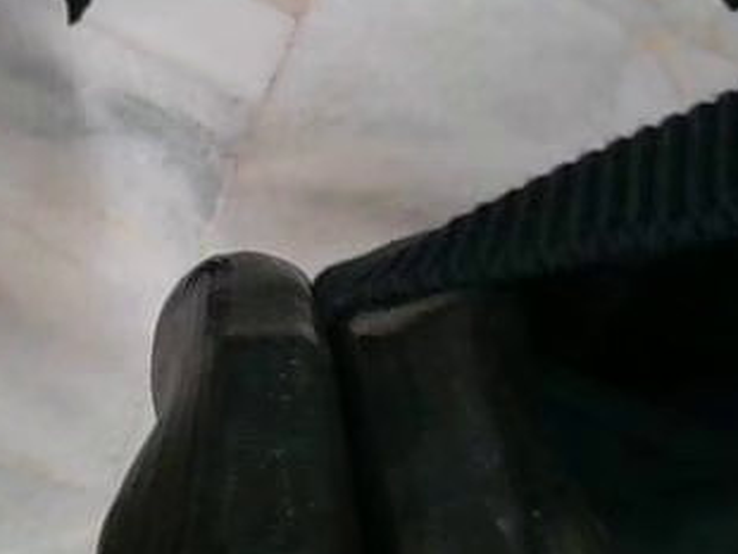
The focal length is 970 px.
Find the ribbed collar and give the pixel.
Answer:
[715,184]

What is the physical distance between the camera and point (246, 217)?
0.84 meters

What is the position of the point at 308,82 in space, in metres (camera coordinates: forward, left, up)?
(0.913, 0.059, 0.188)

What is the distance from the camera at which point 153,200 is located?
0.82 m

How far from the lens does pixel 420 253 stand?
0.258ft

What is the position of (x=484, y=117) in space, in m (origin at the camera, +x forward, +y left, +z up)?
(0.943, -0.109, 0.155)

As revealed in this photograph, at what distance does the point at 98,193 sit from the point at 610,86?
1.718ft

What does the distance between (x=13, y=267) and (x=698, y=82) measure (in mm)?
707

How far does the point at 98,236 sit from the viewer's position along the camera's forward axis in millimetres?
800

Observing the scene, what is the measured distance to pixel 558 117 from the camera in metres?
0.96

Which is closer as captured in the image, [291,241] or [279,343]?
[279,343]

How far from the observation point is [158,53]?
888 millimetres

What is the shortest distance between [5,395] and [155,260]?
168mm

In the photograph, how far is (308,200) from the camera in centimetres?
86.1

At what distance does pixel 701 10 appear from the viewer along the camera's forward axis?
106.6cm

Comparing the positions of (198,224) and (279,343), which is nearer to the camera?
(279,343)

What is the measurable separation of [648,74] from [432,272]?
99.7 cm
